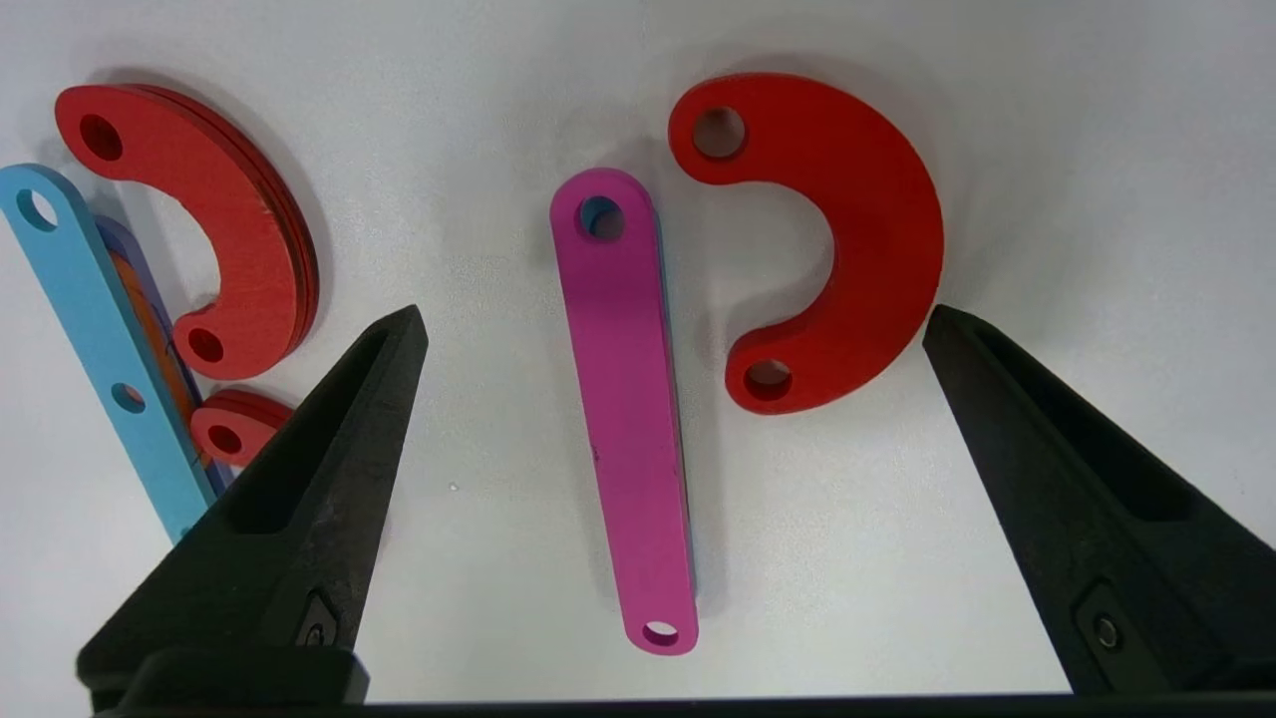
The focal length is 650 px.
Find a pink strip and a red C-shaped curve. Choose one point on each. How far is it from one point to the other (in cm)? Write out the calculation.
Pink strip: pixel (609, 267), depth ≈ 12.6 cm
Red C-shaped curve: pixel (144, 136), depth ≈ 13.4 cm
Gap across the image ≈ 10.3 cm
Depth gap = 13.4 - 12.6 = 0.8 cm
Total distance = √(gap across the image² + depth gap²) = √(10.3² + 0.8²) = 10.3 cm
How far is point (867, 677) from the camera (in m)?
0.178
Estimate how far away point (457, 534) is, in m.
0.184
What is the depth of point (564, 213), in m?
0.122
